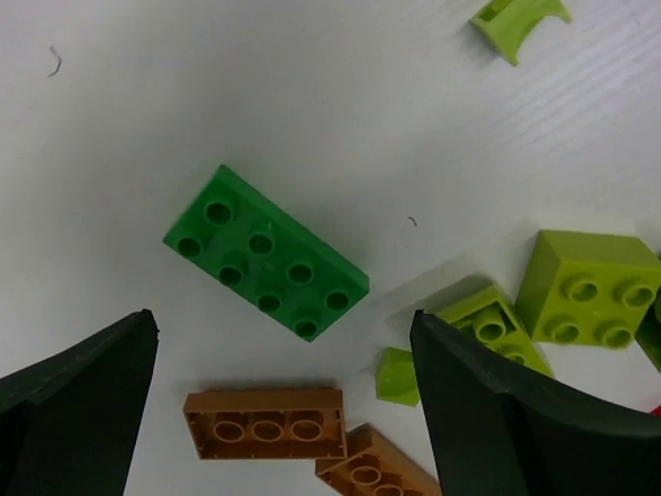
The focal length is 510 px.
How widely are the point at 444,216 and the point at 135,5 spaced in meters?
0.109

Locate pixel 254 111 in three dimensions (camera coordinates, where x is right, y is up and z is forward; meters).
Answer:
(-0.022, 0.040, 0.150)

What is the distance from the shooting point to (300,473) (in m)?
0.237

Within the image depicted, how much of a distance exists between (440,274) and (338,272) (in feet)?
0.122

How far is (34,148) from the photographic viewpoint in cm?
15.7

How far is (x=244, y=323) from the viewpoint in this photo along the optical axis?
0.627 feet

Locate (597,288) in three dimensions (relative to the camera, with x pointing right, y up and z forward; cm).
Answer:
(7.8, -1.2, 15.2)

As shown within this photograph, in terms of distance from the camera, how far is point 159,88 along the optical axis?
5.78 inches

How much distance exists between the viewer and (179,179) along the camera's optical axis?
161 millimetres

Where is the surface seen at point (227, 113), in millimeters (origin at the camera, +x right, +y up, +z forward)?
(-31, 40, 150)

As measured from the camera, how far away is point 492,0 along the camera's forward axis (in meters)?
0.133

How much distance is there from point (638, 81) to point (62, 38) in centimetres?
15.9

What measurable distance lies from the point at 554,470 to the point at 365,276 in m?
0.110

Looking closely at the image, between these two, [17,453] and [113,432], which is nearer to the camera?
[17,453]

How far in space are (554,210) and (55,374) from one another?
5.73 inches

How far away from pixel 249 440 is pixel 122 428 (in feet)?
0.342

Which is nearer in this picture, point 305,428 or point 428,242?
point 428,242

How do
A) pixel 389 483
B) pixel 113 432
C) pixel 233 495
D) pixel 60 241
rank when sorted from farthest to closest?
pixel 233 495 → pixel 389 483 → pixel 60 241 → pixel 113 432

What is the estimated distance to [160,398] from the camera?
21.4cm

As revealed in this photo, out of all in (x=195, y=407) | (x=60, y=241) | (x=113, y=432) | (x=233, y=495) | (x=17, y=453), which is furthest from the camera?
(x=233, y=495)

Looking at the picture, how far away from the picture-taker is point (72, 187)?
0.163m

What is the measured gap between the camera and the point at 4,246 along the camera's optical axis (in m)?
0.176

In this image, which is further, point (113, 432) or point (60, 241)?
point (60, 241)
